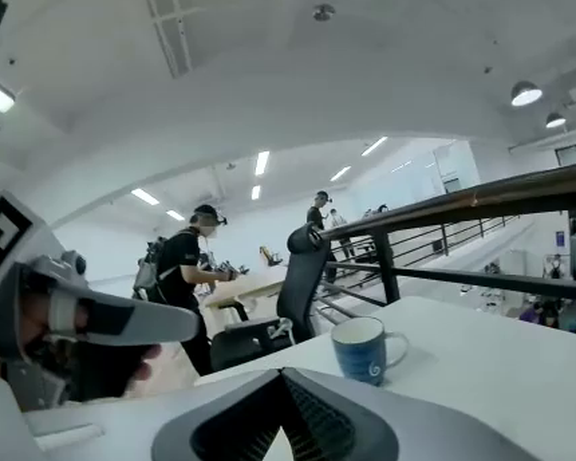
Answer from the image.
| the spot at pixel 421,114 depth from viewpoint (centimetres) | 284.4 |
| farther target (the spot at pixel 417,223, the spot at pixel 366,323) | spot at pixel 417,223 |
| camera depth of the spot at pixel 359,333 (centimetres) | 24.5 |
